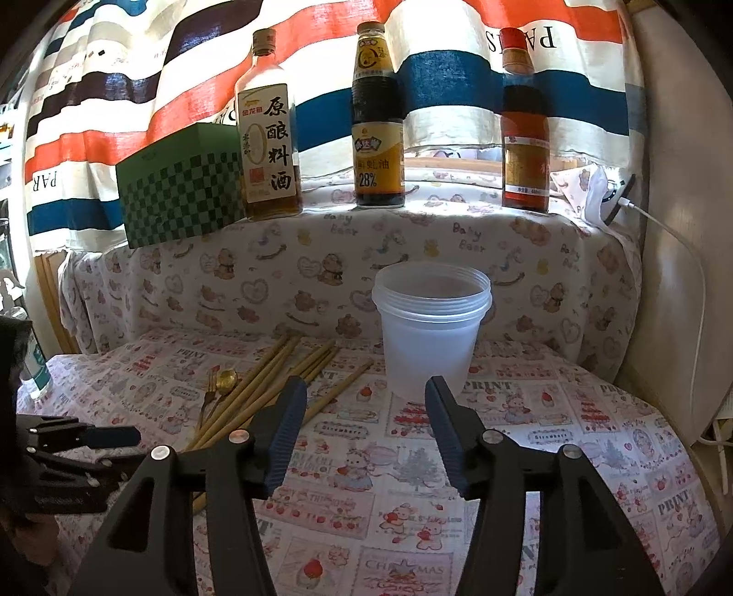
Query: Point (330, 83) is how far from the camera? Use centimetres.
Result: 25.7 centimetres from the camera.
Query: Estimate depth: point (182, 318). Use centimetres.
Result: It's about 35.6 centimetres away.
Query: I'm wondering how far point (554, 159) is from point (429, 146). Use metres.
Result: Best guess: 0.168 metres.
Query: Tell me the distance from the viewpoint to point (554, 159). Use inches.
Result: The depth is 9.8 inches.
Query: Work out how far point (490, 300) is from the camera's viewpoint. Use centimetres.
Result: That's 19.8 centimetres.
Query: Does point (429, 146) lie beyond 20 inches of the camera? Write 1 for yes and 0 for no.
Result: 0
